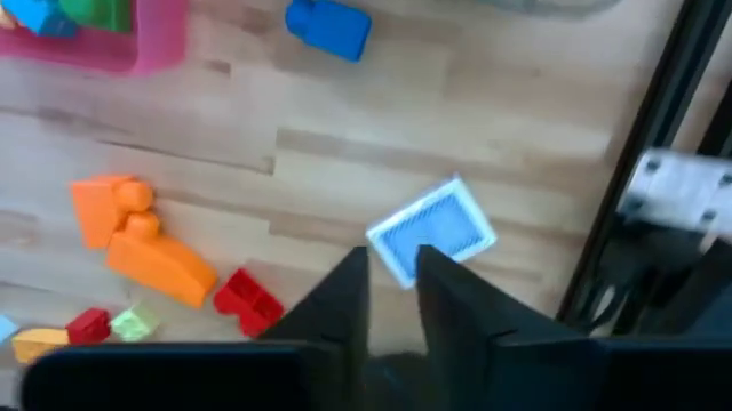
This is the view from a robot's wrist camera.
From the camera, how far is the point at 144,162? 337 millimeters.
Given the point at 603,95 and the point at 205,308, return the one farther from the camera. The point at 205,308.
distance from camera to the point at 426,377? 314 millimeters.
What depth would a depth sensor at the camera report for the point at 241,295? 341 millimeters.
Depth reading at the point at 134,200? 322 millimeters.
